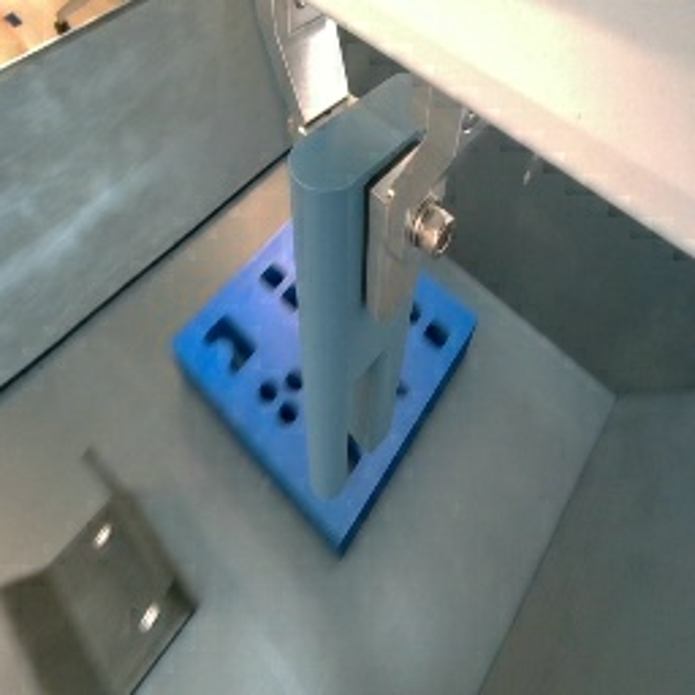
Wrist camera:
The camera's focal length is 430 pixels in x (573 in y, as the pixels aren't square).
The real-world distance between the surface at (593, 289) and the surface at (232, 495) is approximately 40.2 centimeters.
The surface at (663, 606) has a depth from the camera of 30.4 centimeters.
The depth at the surface at (69, 530) is 39.8 centimeters.
The depth of the surface at (593, 289) is 44.0 centimeters.
The z-distance from the camera to the surface at (232, 495) is 41.4 centimeters.
In camera coordinates, the surface at (63, 210) has a depth of 48.2 centimeters.
In this image, the depth of the surface at (93, 557) is roughly 38.1 centimeters.
